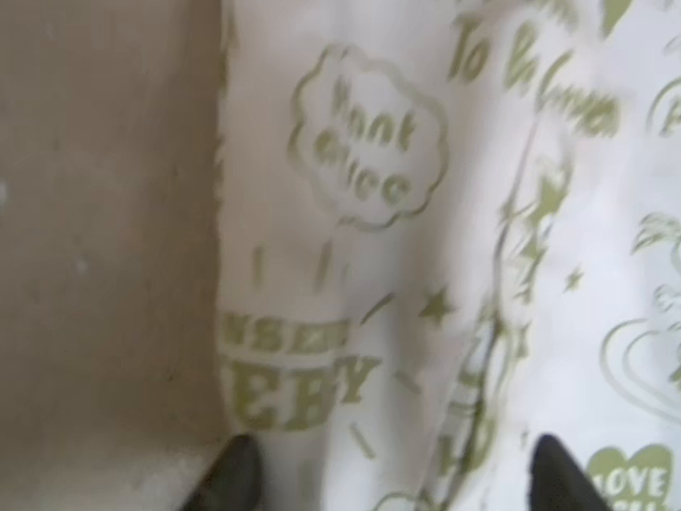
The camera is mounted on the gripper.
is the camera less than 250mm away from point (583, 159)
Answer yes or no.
Yes.
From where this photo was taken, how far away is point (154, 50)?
114mm.
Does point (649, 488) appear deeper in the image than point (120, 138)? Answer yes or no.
Yes.
